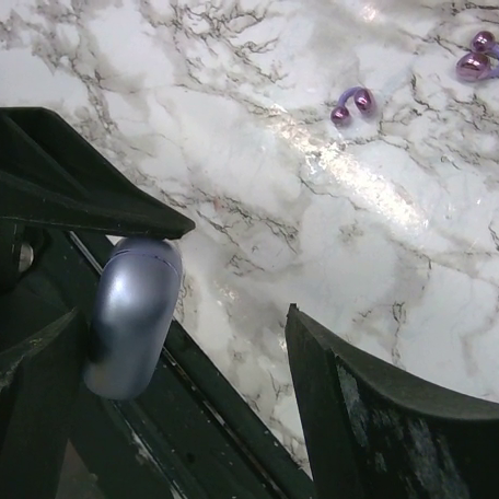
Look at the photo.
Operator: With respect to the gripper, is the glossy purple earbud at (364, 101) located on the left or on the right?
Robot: right
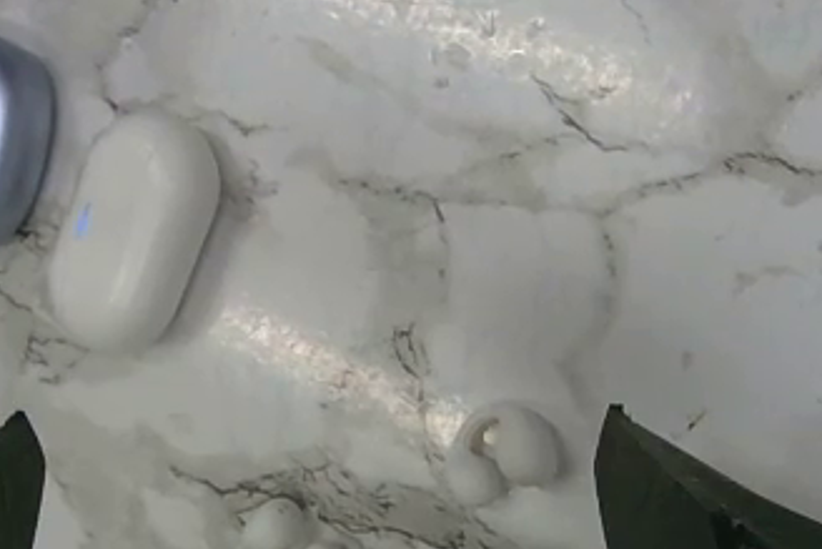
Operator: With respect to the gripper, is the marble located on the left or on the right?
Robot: right
